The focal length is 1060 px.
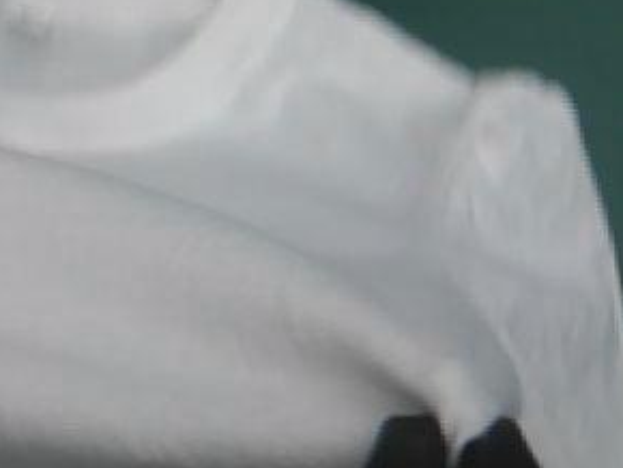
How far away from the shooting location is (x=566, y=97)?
368mm

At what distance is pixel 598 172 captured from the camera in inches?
14.18

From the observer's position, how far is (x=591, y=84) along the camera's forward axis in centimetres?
36.7

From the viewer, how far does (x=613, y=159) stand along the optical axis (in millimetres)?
360
